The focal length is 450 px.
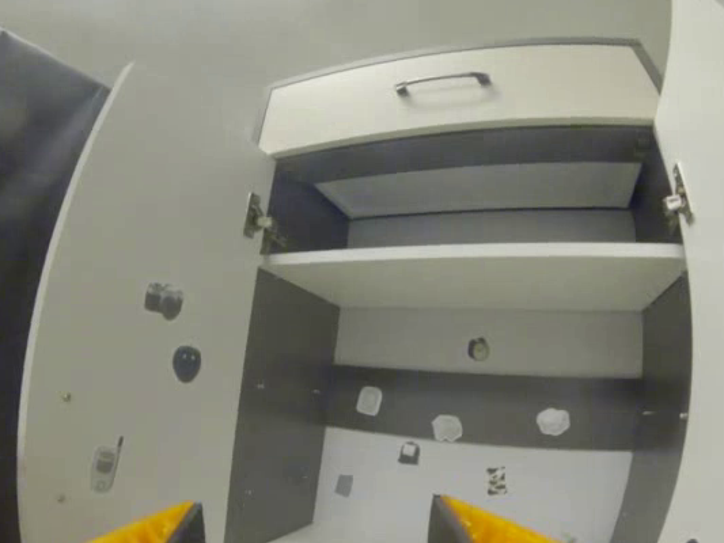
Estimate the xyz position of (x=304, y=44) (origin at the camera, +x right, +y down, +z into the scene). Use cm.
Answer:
(-9.9, -53.3, 77.4)

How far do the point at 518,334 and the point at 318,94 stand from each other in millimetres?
478

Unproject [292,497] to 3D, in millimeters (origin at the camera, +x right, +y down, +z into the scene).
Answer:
(-95, 374, 551)

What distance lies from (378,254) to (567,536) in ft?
1.728

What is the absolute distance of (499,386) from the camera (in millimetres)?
599

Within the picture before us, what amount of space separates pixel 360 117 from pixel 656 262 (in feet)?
1.207

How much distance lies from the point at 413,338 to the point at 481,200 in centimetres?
26.8

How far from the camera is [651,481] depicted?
0.361m

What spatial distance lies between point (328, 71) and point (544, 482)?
0.726 metres

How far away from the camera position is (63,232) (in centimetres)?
25.0

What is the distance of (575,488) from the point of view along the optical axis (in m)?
0.495

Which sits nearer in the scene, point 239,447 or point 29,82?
point 239,447

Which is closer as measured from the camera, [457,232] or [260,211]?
[260,211]

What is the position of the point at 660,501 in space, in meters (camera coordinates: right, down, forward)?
(0.316, 0.244, 0.304)

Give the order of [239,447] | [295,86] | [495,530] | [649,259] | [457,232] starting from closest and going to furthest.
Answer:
[495,530]
[649,259]
[239,447]
[295,86]
[457,232]

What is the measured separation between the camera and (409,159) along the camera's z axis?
52.4 centimetres

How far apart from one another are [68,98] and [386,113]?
0.724 m

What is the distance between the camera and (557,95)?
0.403 meters

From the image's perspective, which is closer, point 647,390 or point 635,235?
point 647,390

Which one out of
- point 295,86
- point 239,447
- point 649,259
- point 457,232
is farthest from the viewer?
point 457,232

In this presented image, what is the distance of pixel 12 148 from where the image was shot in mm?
608

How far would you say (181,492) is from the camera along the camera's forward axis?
1.074 feet

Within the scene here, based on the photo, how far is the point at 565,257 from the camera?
36.6 centimetres
